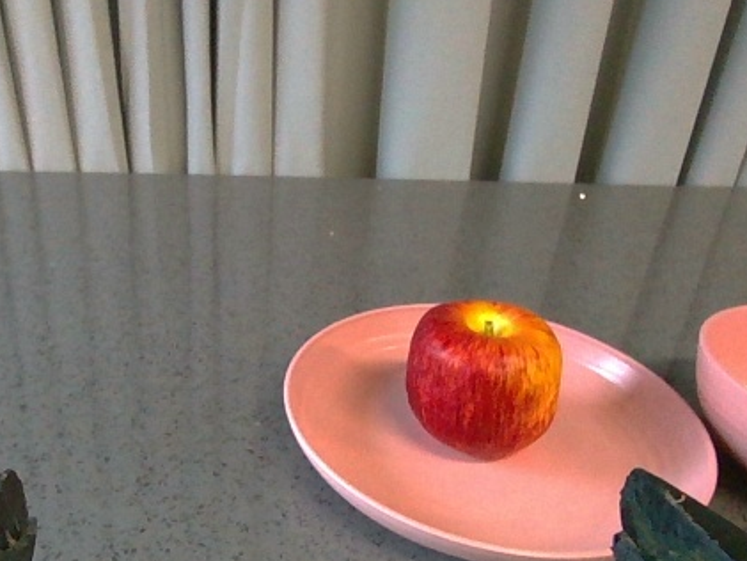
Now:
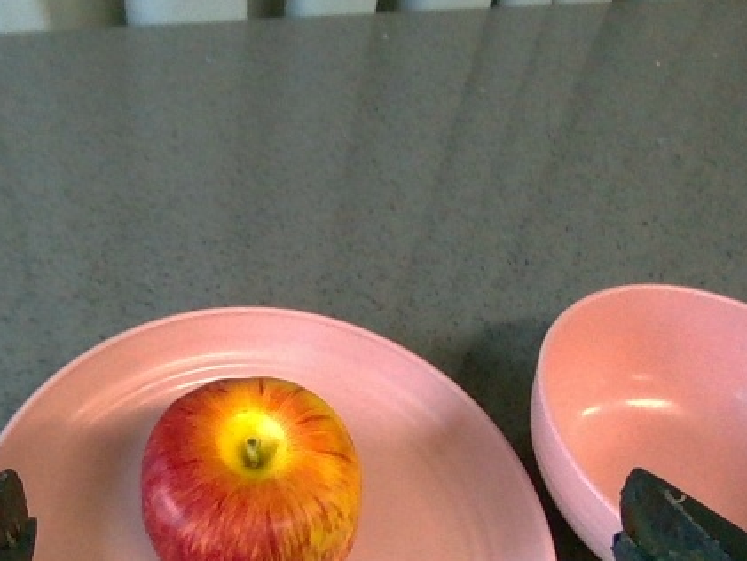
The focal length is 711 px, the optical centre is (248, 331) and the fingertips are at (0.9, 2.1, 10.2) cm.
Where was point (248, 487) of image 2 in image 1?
[487, 336]
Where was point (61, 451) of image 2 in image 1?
[341, 368]
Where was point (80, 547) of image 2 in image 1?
[353, 417]
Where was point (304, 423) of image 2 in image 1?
[523, 316]
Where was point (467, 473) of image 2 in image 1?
[645, 421]
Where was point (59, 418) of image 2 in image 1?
[340, 347]
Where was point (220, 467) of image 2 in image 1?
[468, 327]
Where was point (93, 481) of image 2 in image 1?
[361, 390]
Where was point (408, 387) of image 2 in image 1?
[598, 365]
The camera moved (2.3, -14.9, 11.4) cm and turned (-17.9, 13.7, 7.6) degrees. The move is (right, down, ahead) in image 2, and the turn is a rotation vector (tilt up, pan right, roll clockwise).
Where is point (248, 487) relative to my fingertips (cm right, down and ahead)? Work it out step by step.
Same point in image 1: (487, 336)
Lens distortion: small
With the camera's turn undone = (487, 336) rotated by (17.9, -13.7, -7.6) degrees = (299, 91)
Disparity in y = 91 − 487 = -396 px
Pixels from centre = 91 − 331 = -240 px
Depth = (focal length × move down − pixels from centre × move ahead) / disparity = (711 × (-14.9) − (-240) × 11.4) / (-396) = (-10593.9 − (-2736)) / (-396) = -7857.9 / (-396) = 19.8 cm
Right of the camera = (x − centre x) × depth / focal length = (248 − 248) × 19.8 / 711 = 0.0 cm
Down from the camera = (y − centre y) × depth / focal length = (487 − 331) × 19.8 / 711 = 4.3 cm
Offset = (right, down, depth) − fingertips = (0.0, 4.3, 19.8) − (0.9, 2.1, 10.2) = (-0.9, 2.2, 9.6) cm
Between the fingers? no
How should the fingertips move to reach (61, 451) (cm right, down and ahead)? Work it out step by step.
Same point in image 1: (341, 368)
Lens distortion: small
With the camera's turn undone = (341, 368) rotated by (17.9, -13.7, -7.6) degrees = (158, 140)
Disparity in y = 140 − 451 = -311 px
Pixels from centre = 140 − 331 = -191 px
Depth = (focal length × move down − pixels from centre × move ahead) / disparity = (711 × (-14.9) − (-191) × 11.4) / (-311) = (-10593.9 − (-2177.4)) / (-311) = -8416.5 / (-311) = 27.1 cm
Right of the camera = (x − centre x) × depth / focal length = (61 − 248) × 27.1 / 711 = -7.1 cm
Down from the camera = (y − centre y) × depth / focal length = (451 − 331) × 27.1 / 711 = 4.6 cm
Offset = (right, down, depth) − fingertips = (-7.1, 4.6, 27.1) − (0.9, 2.1, 10.2) = (-8.0, 2.5, 16.9) cm
Between the fingers? no
